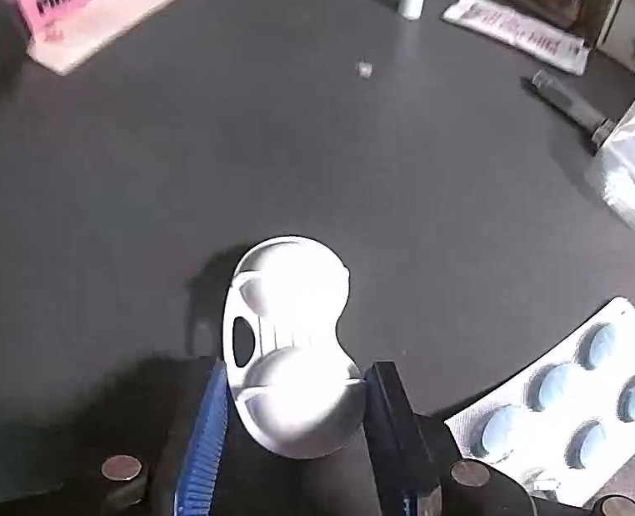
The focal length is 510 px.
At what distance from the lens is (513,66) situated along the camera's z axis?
24.1 centimetres

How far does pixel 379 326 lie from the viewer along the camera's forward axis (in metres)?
0.15

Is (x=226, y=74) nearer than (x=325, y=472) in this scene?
No

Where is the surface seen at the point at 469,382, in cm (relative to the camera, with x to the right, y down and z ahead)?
(4.5, 3.6, 14.2)

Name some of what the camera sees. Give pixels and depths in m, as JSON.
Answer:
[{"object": "dark desk", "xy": [123, 177], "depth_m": 0.177}]

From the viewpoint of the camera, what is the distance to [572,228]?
7.07 inches

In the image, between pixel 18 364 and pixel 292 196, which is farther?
pixel 292 196

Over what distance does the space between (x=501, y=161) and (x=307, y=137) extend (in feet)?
0.26

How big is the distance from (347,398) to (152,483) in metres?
0.05

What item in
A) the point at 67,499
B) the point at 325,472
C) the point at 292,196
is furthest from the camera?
the point at 292,196

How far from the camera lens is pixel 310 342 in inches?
4.96

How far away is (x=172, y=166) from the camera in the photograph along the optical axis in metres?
0.18

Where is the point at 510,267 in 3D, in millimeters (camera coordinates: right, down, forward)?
(66, 3, 167)

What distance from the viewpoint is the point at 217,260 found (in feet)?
0.52

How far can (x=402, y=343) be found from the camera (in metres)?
0.15

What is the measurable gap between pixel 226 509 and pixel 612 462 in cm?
11.2

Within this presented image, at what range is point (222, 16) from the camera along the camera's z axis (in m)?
0.25

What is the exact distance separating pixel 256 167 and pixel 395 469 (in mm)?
127
